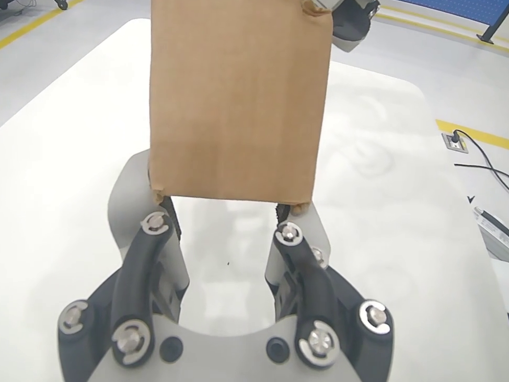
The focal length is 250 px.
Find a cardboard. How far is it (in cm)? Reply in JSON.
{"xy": [239, 62], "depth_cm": 9.1}
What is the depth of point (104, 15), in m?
1.871
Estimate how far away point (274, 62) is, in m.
0.091
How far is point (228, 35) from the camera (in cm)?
8.9
